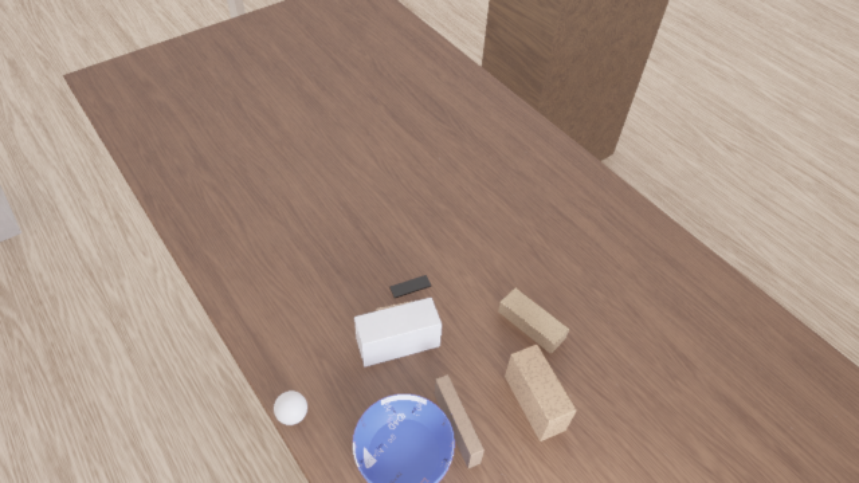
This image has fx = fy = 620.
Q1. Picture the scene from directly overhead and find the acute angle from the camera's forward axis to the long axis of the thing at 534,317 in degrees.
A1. 48

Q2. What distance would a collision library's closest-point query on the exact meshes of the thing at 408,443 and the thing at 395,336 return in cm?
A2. 7.3

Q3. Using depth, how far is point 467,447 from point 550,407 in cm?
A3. 11.6

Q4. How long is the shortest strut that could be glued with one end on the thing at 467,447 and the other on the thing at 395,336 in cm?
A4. 6.8

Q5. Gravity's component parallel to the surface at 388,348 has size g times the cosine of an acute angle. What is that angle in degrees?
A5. 0

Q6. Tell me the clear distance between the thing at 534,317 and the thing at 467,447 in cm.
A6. 14.9

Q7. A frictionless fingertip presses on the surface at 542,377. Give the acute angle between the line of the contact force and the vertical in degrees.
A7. 0

